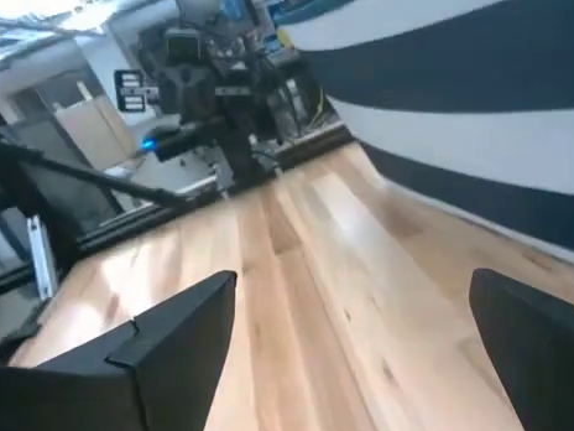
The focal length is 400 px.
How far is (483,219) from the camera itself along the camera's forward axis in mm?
367

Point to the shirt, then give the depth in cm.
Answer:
(506,102), 22.6 cm

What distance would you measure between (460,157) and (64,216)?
0.693 meters

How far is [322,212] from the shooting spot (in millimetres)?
554

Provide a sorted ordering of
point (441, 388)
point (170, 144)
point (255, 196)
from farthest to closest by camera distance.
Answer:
point (170, 144), point (255, 196), point (441, 388)

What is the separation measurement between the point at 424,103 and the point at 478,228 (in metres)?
0.158

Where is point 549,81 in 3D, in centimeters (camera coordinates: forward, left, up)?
(19.2, -13.2, 6.8)

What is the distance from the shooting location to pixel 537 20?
0.561 feet

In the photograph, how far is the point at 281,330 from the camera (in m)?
0.374

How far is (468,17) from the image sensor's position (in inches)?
7.87

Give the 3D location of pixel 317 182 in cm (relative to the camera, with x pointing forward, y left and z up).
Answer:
(65.2, -5.0, 5.3)

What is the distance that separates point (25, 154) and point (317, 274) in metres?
0.538

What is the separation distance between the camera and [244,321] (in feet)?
1.341

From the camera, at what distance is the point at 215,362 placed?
9.3cm

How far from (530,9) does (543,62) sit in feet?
0.094

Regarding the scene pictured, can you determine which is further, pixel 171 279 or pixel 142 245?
pixel 142 245

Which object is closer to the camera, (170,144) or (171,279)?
(171,279)

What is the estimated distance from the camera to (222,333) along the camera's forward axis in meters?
0.096
